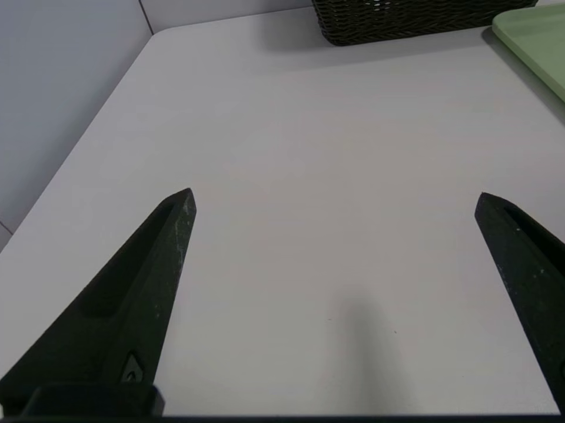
Hey, which is nearer the camera, pixel <24, 114> or pixel <559, 108>? Answer: pixel <559, 108>
Hey, which is nearer the camera, pixel <454, 57> or pixel <10, 76>? Answer: pixel <10, 76>
Hey, which is nearer the camera, pixel <259, 180> or pixel <475, 195>? Answer: pixel <475, 195>
depth of pixel <10, 320>
In millimetres, please. No need to be exact. Number only. Answer: 233
Next, the distance between pixel <10, 76> and pixel <10, 320>. In millimetres, please. No need to be exact. Number only. Answer: 208
